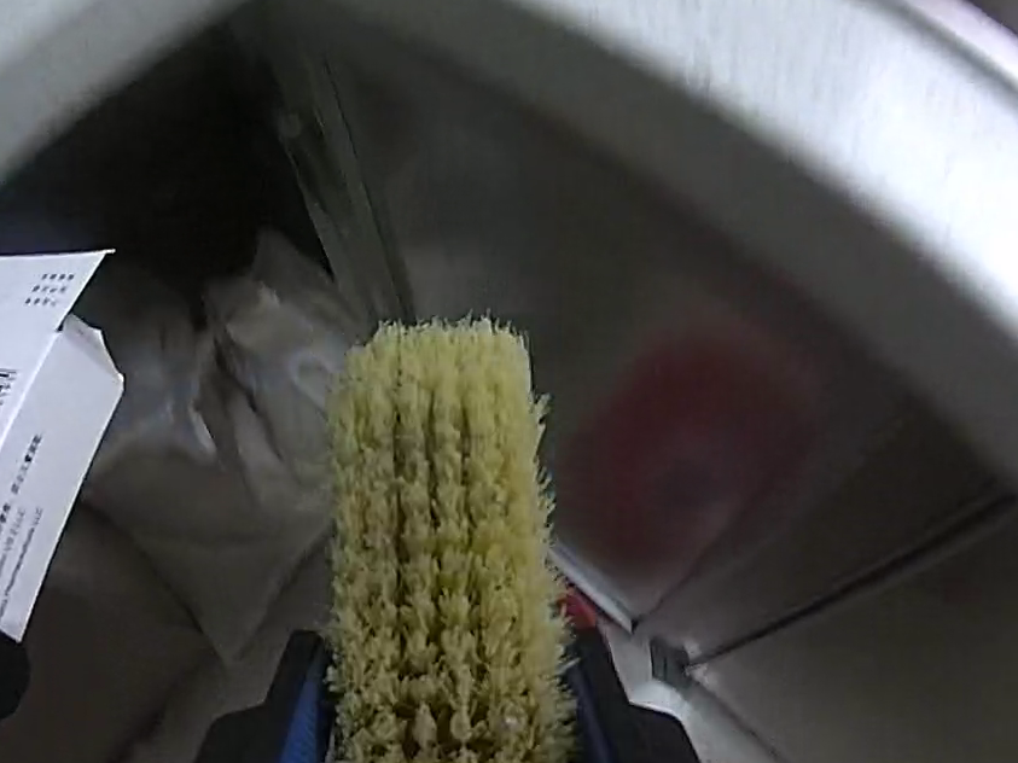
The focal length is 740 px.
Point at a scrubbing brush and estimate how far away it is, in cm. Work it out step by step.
Pixel: (443, 582)
Edge pixels: (333, 674), (561, 662)
Size in pixels = √((561 - 333)² + (674 - 662)²) = 228 px
Actual size ≈ 3.4 cm
Depth = focal length · actual size / size in pixels = 740 · 3.4 / 228 = 11.0 cm
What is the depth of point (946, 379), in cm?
15.6
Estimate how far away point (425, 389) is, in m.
0.121
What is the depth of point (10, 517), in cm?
13.1
